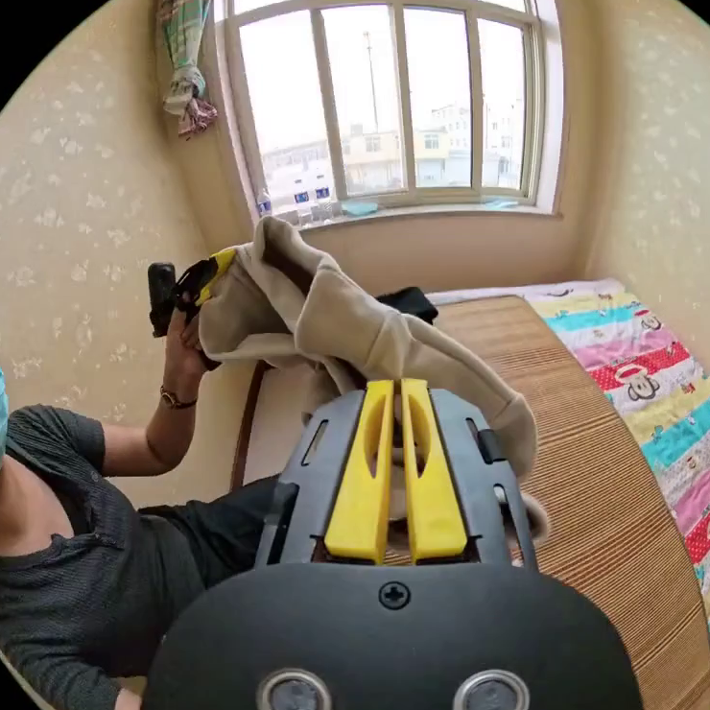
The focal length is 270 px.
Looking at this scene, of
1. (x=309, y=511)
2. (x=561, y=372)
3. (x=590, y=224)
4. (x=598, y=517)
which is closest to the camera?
(x=309, y=511)

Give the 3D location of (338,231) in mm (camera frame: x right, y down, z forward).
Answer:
(-118, -765, 1589)

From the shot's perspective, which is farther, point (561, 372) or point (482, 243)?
point (482, 243)

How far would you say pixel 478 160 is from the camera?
1.47m

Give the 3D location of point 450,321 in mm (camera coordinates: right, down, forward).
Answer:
(431, -158, 1167)

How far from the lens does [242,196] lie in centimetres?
139.9

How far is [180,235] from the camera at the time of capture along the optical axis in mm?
1312

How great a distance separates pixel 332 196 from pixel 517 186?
139.0 cm

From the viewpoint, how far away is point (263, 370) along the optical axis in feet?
7.11

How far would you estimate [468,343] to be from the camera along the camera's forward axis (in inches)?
41.12

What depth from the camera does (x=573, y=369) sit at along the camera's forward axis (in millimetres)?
835

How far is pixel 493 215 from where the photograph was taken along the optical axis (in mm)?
1484

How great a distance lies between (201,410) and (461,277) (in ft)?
6.02

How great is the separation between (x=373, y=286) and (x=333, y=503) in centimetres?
181.7

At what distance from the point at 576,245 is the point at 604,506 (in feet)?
6.42

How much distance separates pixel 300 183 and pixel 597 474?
6.645 ft

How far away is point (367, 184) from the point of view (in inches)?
62.91

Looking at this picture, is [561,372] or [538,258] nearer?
[561,372]

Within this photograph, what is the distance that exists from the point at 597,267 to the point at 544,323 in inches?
42.74

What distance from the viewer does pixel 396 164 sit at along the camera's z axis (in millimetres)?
1509

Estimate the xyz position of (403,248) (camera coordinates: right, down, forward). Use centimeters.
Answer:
(29.7, -69.0, 165.0)

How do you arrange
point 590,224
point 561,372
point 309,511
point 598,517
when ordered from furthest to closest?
point 590,224 → point 561,372 → point 598,517 → point 309,511

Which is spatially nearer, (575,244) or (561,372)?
(561,372)
